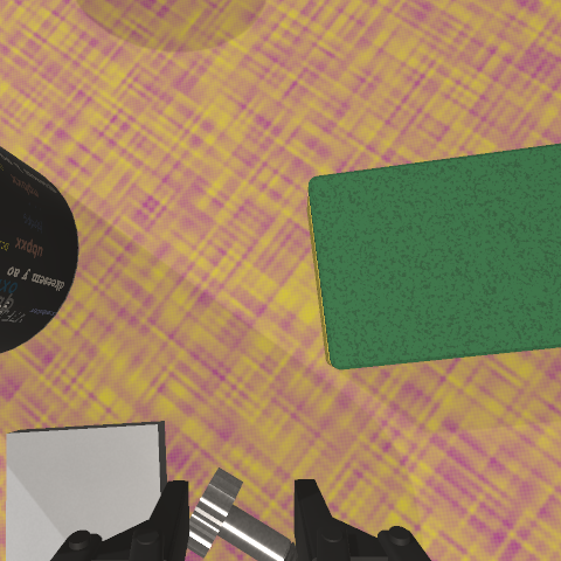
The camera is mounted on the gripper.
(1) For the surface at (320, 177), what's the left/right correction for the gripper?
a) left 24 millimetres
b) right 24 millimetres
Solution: b)
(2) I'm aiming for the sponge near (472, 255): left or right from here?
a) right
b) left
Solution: a)
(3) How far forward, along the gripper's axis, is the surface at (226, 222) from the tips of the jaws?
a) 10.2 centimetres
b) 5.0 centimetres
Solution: b)
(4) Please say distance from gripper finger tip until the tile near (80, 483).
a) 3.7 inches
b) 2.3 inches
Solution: b)
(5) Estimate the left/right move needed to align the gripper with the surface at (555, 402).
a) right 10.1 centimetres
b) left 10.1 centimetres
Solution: a)
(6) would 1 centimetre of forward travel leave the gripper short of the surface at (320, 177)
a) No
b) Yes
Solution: b)
